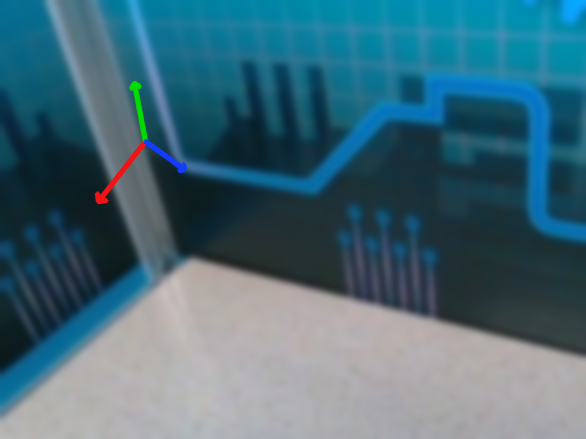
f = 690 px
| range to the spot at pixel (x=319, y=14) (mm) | 686 |
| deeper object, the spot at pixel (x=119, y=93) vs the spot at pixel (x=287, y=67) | spot at pixel (x=119, y=93) |
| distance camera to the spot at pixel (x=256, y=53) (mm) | 755 |
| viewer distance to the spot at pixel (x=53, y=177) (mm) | 883 |
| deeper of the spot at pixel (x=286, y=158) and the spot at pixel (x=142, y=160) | spot at pixel (x=142, y=160) |
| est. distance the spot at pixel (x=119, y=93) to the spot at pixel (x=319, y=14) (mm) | 333 |
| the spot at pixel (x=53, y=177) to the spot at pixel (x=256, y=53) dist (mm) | 315 |
